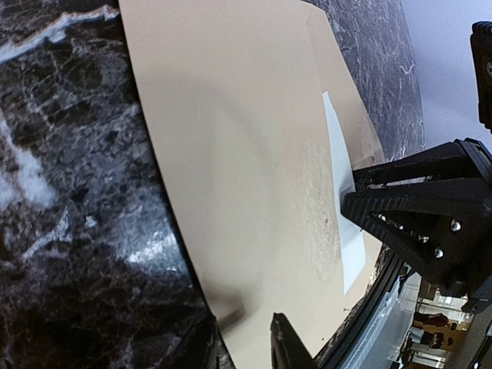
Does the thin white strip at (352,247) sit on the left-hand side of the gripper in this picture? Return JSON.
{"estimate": false}

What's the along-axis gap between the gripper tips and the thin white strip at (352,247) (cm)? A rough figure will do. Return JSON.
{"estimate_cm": 8}

